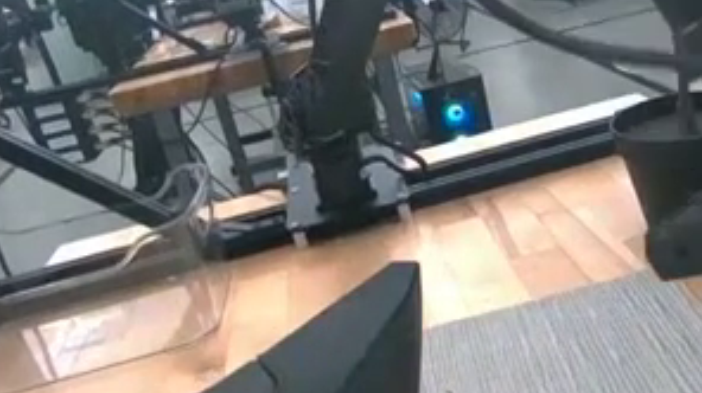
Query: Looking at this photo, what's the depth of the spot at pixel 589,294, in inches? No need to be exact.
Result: 22 in
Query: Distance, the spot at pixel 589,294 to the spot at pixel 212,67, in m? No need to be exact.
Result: 1.60 m
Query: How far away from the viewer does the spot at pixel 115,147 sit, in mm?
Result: 2167 mm
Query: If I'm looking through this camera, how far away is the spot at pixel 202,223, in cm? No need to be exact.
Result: 73 cm
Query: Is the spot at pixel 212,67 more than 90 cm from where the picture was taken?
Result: Yes
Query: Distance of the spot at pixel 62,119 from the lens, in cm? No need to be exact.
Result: 209 cm
